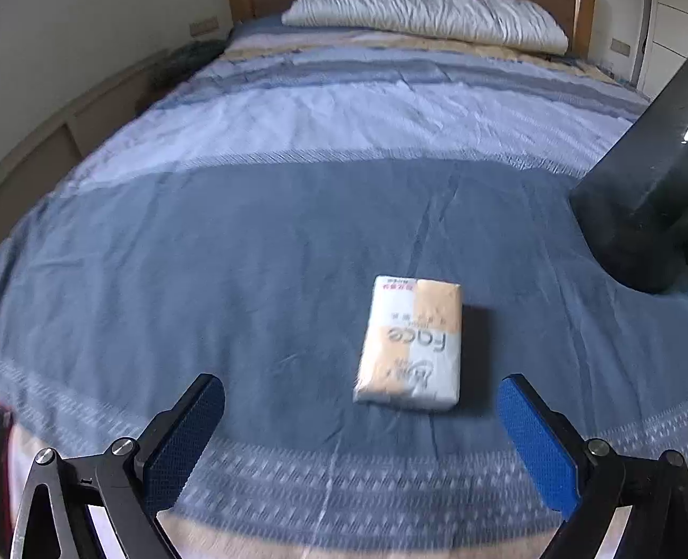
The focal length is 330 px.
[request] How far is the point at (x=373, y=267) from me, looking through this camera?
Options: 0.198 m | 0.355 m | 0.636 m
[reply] 0.198 m
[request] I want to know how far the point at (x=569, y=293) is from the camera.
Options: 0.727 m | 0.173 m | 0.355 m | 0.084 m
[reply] 0.173 m
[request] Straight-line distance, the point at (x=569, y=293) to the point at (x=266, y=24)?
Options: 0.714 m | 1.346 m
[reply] 1.346 m
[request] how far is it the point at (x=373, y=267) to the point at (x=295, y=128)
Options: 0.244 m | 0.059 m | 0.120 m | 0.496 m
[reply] 0.244 m
